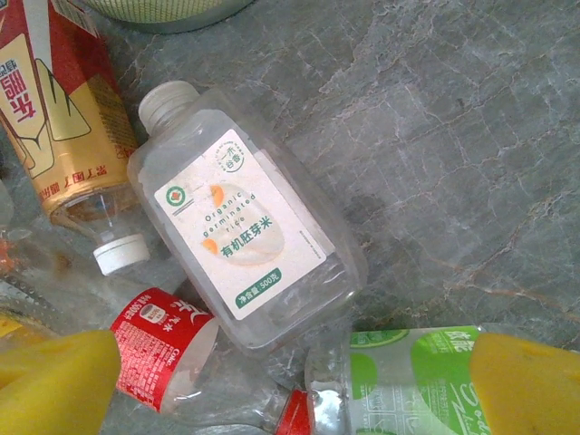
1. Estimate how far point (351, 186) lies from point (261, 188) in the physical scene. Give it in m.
About 0.070 meters
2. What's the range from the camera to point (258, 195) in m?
About 0.188 meters
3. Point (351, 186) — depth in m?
About 0.231 meters
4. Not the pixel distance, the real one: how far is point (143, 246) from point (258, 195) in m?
About 0.092 meters
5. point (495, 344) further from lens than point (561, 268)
Nope
